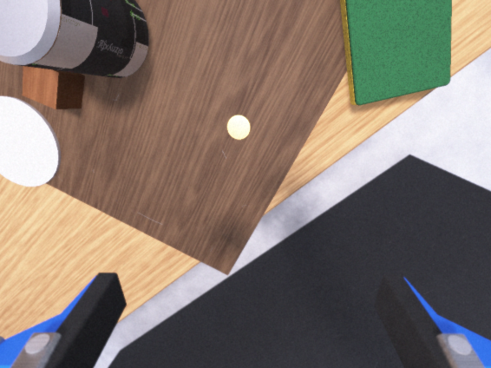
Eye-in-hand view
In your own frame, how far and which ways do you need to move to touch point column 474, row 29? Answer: Move 0.178 m to the right, 0.088 m up and 0.192 m forward.
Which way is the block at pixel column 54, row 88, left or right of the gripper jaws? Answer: For the block at pixel column 54, row 88, it's left.
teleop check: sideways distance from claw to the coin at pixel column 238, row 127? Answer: 0.014 m to the left to line up with the coin at pixel column 238, row 127.
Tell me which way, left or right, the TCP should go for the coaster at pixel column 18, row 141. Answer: Left.
